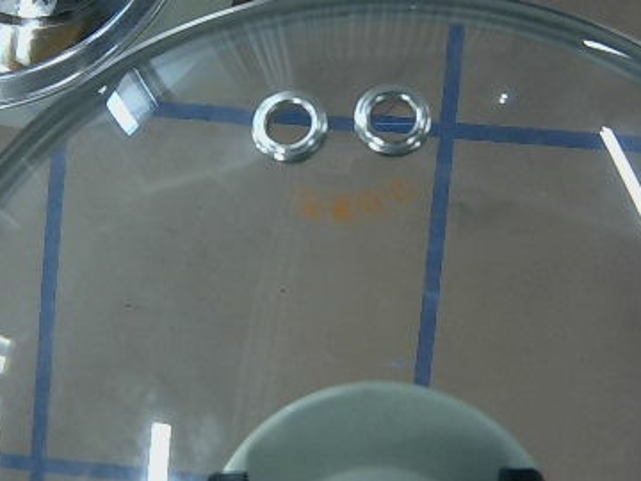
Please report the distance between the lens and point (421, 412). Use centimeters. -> 15.9 cm
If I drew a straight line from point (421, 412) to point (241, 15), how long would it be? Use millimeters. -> 103 mm
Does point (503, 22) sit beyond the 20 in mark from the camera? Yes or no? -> no
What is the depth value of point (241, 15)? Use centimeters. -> 19.8 cm
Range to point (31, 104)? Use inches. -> 15.3 in
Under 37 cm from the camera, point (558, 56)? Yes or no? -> yes
